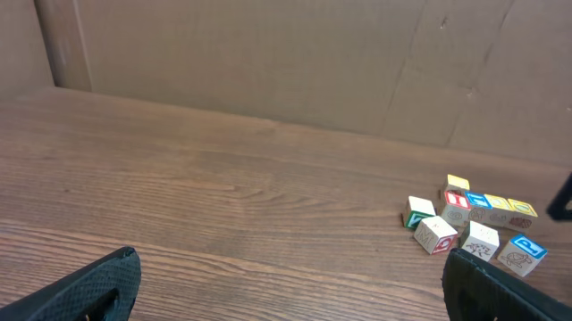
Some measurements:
Q1. Need depth of the yellow block at [523, 208] from the camera.
A1. 15.5 inches

Q2. Need depth of the pale block at [479, 237] from the camera.
A2. 13.0 inches

Q3. How far is the pale block at [479, 237] laterally from where the fingertips are?
A3. 8.7 inches right

